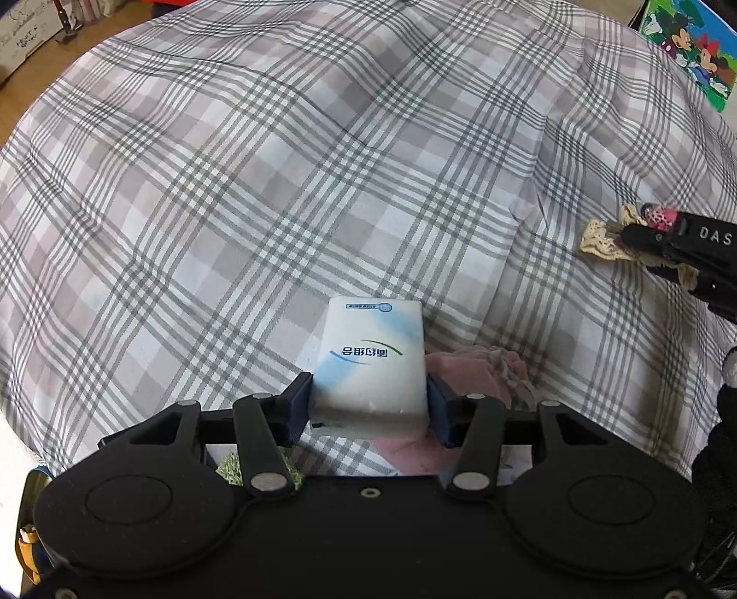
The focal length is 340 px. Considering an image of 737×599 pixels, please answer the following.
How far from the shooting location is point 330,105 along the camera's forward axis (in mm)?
267

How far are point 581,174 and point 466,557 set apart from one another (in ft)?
1.241

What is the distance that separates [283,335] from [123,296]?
0.461 ft

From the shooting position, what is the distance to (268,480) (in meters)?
0.060

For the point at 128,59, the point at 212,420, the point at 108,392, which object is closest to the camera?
the point at 212,420

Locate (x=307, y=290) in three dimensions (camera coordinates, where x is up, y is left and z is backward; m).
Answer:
(0.007, 0.045, -0.238)

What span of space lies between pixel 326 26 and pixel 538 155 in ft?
0.838

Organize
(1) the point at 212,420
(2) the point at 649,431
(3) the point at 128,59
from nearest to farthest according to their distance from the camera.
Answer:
(1) the point at 212,420
(2) the point at 649,431
(3) the point at 128,59

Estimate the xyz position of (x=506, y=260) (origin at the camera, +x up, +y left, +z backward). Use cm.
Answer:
(3.2, -10.5, -25.2)

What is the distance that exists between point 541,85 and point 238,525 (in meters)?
0.460

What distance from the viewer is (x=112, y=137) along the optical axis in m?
0.231

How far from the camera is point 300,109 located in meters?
0.256

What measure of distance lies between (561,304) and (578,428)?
7.63 inches

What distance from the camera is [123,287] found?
0.730ft

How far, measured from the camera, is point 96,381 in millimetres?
201

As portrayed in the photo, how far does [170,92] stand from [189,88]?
0.076 feet

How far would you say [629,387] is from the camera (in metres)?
0.232

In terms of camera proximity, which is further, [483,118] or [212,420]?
[483,118]

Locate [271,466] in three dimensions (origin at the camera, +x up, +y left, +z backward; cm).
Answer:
(-3.5, 2.1, -6.5)

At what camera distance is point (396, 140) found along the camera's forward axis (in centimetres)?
28.4

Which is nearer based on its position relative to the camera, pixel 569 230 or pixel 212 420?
pixel 212 420

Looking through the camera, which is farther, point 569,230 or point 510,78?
point 510,78

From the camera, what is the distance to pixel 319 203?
26.0cm
